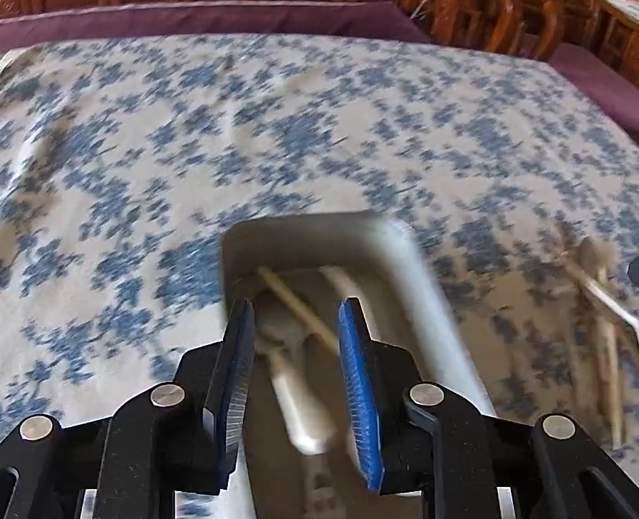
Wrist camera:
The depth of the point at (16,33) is 0.83 m.
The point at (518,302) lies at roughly 0.32 m from the camera.
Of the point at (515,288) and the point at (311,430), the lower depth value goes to the point at (311,430).
